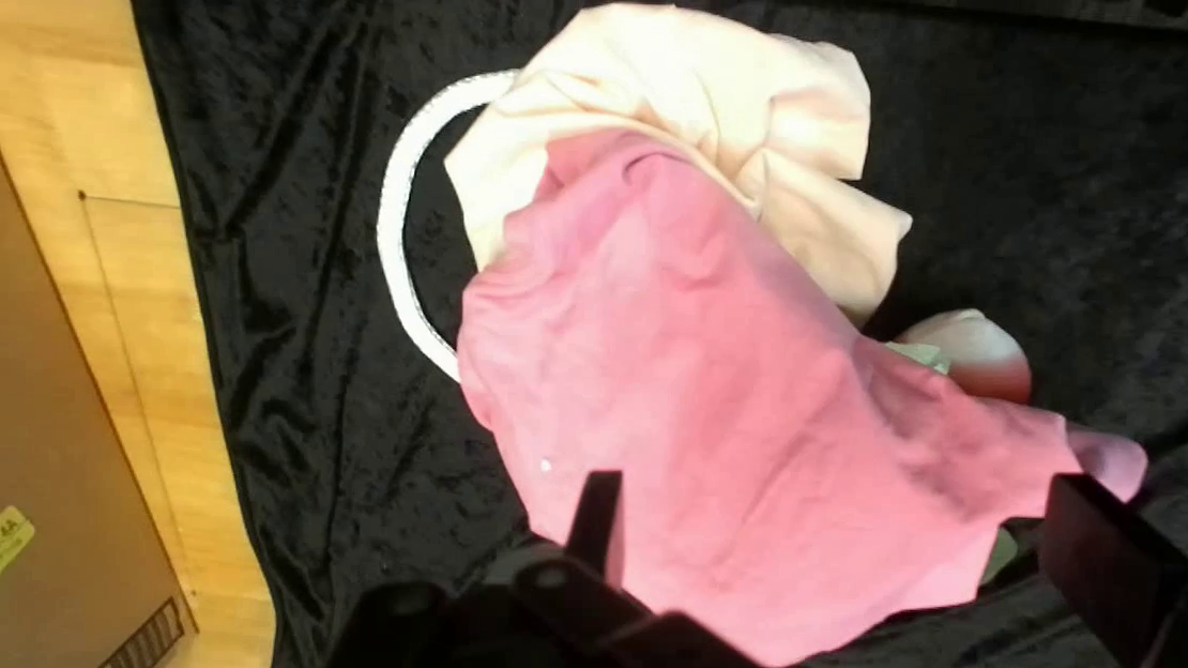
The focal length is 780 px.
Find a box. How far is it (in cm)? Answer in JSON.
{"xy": [92, 603], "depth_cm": 52.1}
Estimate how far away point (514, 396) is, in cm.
37.3
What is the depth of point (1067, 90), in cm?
37.8
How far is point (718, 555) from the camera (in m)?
0.354
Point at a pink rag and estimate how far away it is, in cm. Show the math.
Position in the image: (668, 362)
Endpoints: (489, 266), (977, 580)
Apparent size = sqrt((977 - 489)**2 + (580 - 266)**2) = 580 px
True size ~ 26.4 cm
Depth = focal length * true size / apparent size = 780 * 26.4 / 580 = 35.5 cm
